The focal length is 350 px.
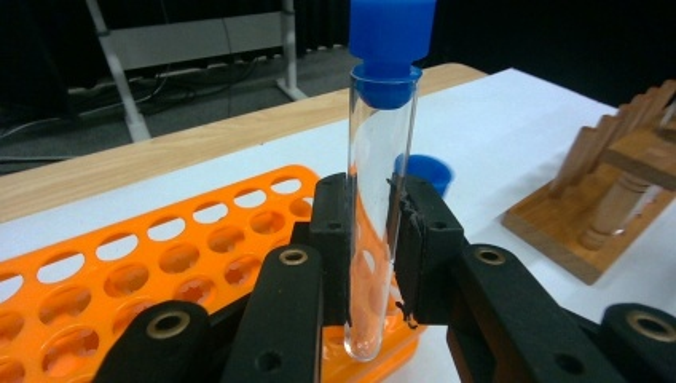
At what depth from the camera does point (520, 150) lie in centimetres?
33.5

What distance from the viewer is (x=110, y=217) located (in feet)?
0.787

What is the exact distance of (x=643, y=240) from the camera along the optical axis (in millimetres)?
251

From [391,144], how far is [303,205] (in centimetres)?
13.3

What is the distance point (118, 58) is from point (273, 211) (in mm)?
1518

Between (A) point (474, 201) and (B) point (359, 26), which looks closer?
(B) point (359, 26)

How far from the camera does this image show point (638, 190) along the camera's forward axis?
7.44 inches

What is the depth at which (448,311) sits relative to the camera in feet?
0.257

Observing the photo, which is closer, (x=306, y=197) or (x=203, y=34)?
(x=306, y=197)

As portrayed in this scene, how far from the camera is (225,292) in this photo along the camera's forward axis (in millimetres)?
146

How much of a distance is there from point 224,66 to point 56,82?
3.183 feet

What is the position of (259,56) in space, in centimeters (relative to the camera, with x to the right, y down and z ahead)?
(-48.2, -82.6, 210.7)

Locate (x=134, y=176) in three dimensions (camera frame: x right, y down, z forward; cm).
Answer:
(-18.2, -1.4, 30.8)

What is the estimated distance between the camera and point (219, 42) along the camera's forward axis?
1530 mm

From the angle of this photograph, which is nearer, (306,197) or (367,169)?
(367,169)

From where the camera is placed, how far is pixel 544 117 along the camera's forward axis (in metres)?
0.393

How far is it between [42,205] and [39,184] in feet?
0.104

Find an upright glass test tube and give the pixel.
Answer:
[381,126]
